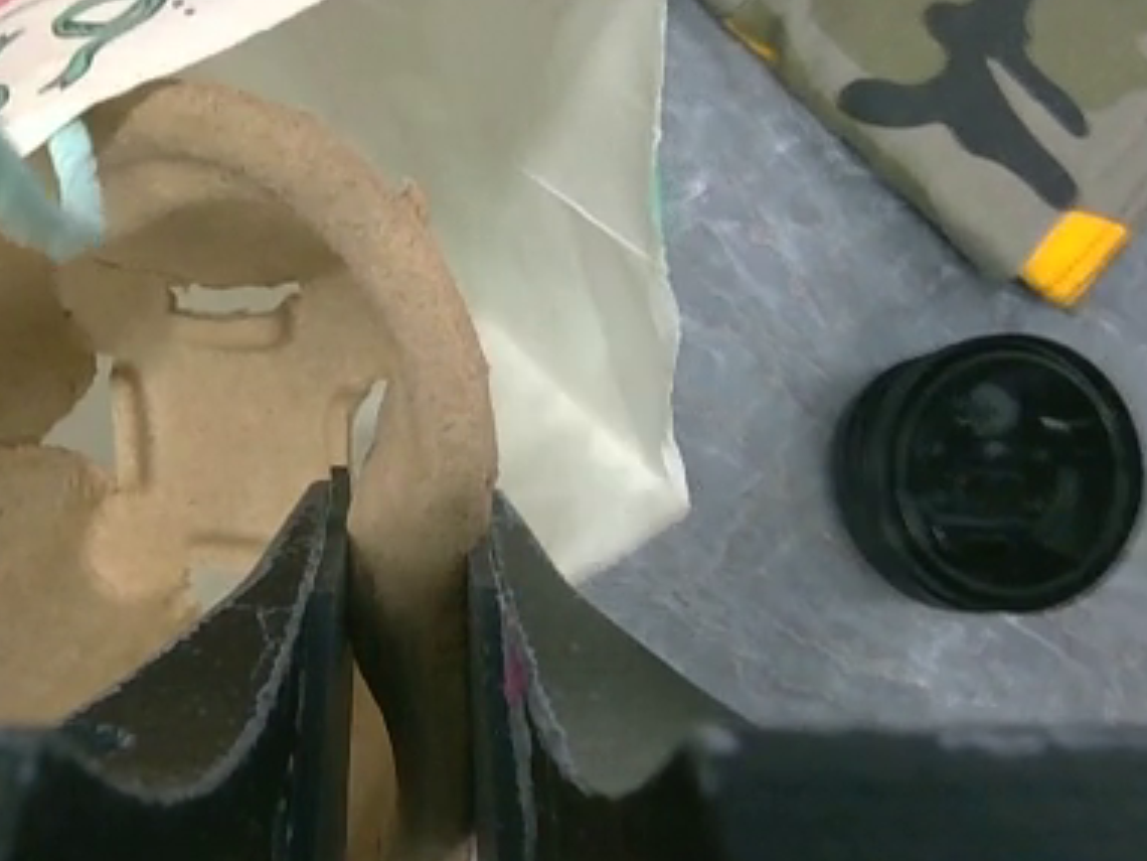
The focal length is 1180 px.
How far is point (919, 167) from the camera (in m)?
0.421
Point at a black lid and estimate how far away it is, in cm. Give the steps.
Location: (991, 457)
Edge pixels: (837, 474), (1142, 474)
Size in the image = 1142 - 837 = 305 px
Physical size ≈ 9.6 cm
Depth = focal length × physical size / size in the image = 1180 × 9.6 / 305 = 37.1 cm
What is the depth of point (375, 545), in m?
0.123
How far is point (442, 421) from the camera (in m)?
0.115
